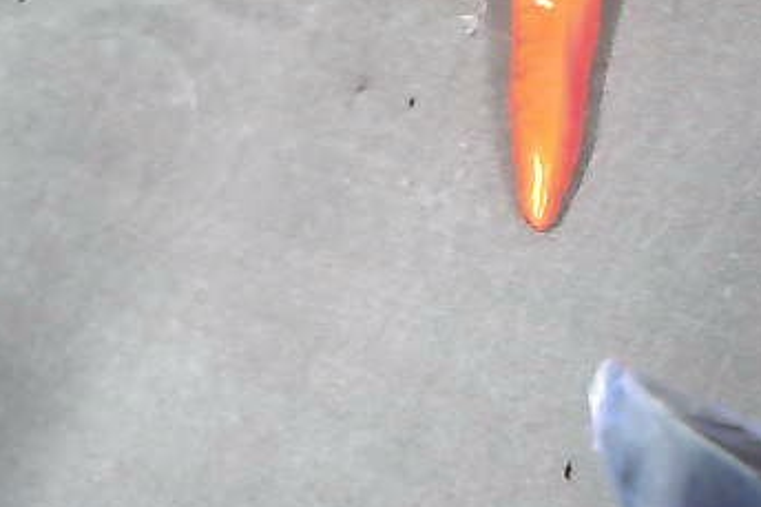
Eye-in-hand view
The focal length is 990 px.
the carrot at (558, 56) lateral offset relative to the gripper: right by 11.6 cm
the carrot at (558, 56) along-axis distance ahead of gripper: 26.6 cm
